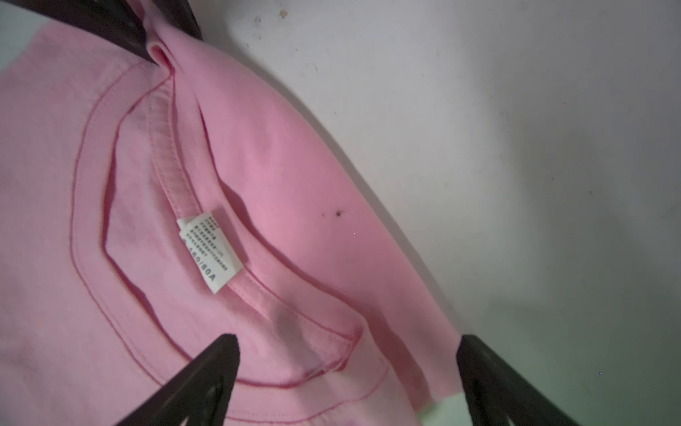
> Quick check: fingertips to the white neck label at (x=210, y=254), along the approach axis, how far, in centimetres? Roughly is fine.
3 cm
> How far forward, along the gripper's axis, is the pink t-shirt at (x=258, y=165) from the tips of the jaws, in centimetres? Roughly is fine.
5 cm
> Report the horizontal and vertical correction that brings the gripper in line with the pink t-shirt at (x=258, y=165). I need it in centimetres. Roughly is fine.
left 4 cm and up 5 cm
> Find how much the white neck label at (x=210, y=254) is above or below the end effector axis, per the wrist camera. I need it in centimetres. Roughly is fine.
up 2 cm
